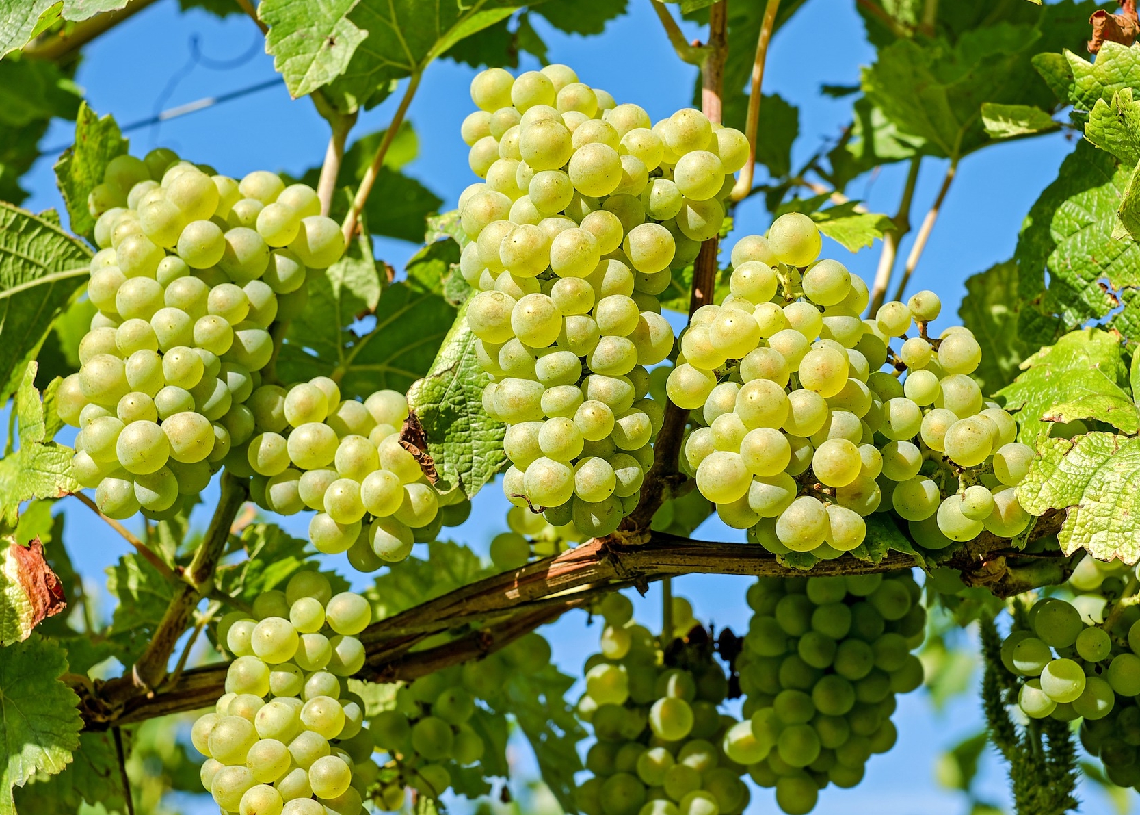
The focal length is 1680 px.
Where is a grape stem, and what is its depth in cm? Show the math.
Location: (544, 601)
Edge pixels: (78, 690), (1057, 519)
Apparent size = √((1057 − 78)² + (690 − 519)²) = 994 px
Real size ≈ 31.1 cm
Depth = focal length × real size / apparent size = 1680 × 31.1 / 994 = 52.6 cm
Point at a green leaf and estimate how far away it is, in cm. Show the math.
Location: (458, 410)
Edge pixels: (442, 243), (470, 497)
Apparent size = √((470 − 442)² + (497 − 243)²) = 256 px
Real size ≈ 7.6 cm
Depth = focal length × real size / apparent size = 1680 × 7.6 / 256 = 49.9 cm
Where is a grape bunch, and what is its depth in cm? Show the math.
Location: (579, 278)
Edge pixels: (569, 521), (589, 89)
Apparent size = √((589 − 569)² + (521 − 89)²) = 432 px
Real size ≈ 12.1 cm
Depth = focal length × real size / apparent size = 1680 × 12.1 / 432 = 47.1 cm
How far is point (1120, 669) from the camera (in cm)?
48.5
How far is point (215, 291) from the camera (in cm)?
52.7
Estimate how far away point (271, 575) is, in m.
0.603
